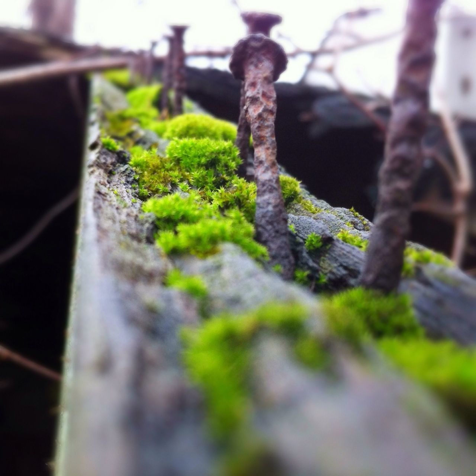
(1) How far is the rusty nail head at pixel (256, 51) located from the rusty nail at pixel (260, 119)? [cm] Just the number.
Solution: 1.1
